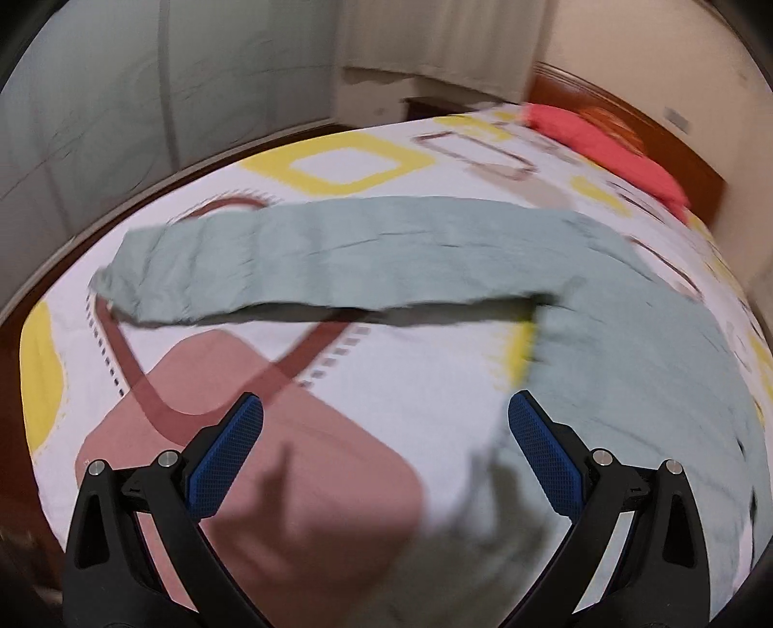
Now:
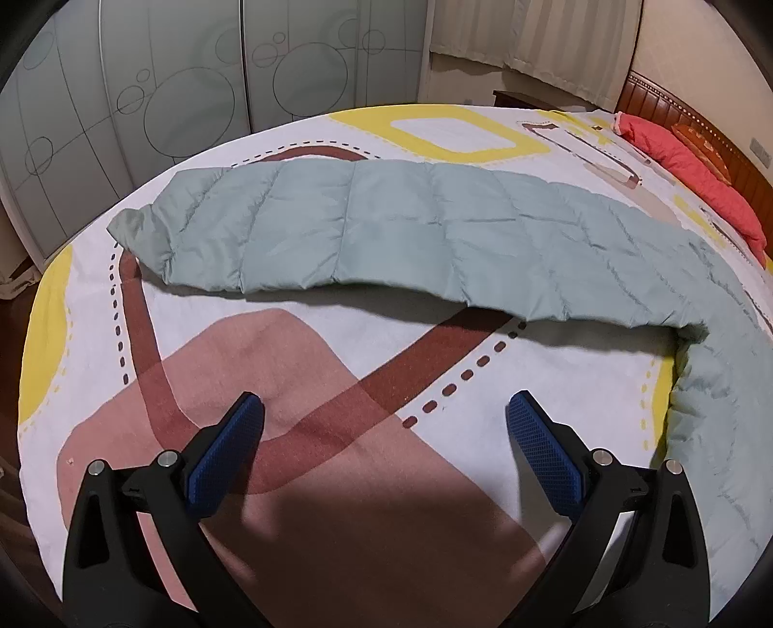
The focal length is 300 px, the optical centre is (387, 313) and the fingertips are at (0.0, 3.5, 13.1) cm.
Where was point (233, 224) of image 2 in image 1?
[179, 274]
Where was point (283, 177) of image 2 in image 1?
[209, 231]
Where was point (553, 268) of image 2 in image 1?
[402, 271]
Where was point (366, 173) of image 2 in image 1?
[267, 220]
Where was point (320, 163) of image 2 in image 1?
[233, 217]
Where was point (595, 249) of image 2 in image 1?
[447, 248]
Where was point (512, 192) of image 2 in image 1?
[379, 217]
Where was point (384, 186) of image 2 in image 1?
[280, 230]
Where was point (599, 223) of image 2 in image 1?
[458, 226]
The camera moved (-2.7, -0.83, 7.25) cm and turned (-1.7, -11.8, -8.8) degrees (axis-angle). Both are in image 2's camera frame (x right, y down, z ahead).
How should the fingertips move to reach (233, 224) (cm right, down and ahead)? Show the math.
In image 1: (179, 274)
Lens distortion: too large to triangulate
Depth ≈ 14.9 cm
Right of the camera ≈ -8.8 cm
Down from the camera ≈ -5.1 cm
Offset = (right, down, depth) − fingertips = (-8.8, -5.1, 14.9) − (0.0, 3.5, 13.1) = (-8.8, -8.6, 1.8) cm
Is that point where the fingertips would close? no
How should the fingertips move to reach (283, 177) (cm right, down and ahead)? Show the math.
In image 1: (209, 231)
Lens distortion: too large to triangulate
Depth ≈ 18.4 cm
Right of the camera ≈ -7.2 cm
Down from the camera ≈ -9.5 cm
Offset = (right, down, depth) − fingertips = (-7.2, -9.5, 18.4) − (0.0, 3.5, 13.1) = (-7.2, -13.0, 5.3) cm
Is that point where the fingertips would close? no
